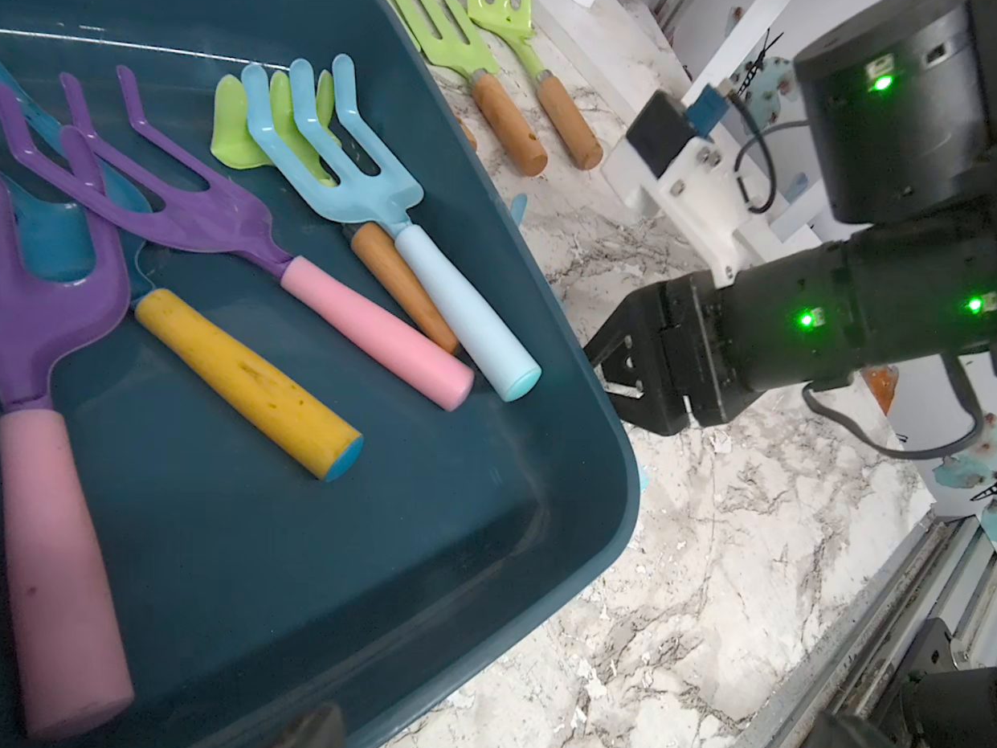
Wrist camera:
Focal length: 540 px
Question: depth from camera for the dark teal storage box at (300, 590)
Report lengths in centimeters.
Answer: I'd say 22.7 cm.

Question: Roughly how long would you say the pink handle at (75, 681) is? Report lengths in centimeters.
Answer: I'd guess 10.3 cm.

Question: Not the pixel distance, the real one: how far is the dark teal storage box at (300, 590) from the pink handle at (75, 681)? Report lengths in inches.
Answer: They're about 2.9 in apart.

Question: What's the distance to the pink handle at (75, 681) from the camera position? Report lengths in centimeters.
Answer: It's 16.5 cm away.

